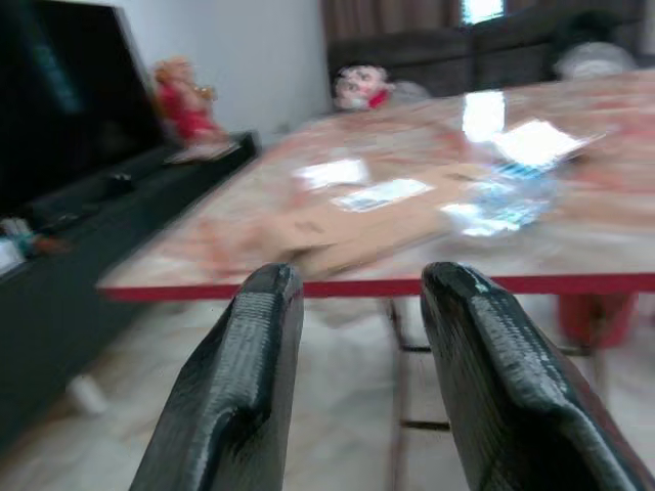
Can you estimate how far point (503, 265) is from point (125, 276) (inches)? ~15.8in
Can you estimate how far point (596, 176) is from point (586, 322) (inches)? ~20.1in
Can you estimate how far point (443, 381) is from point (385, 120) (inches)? ~36.9in
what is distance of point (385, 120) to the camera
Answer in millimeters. It's about 967mm away.
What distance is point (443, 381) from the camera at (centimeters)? Depth: 9.1cm.
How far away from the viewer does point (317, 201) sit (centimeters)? I'd say 55.5cm.
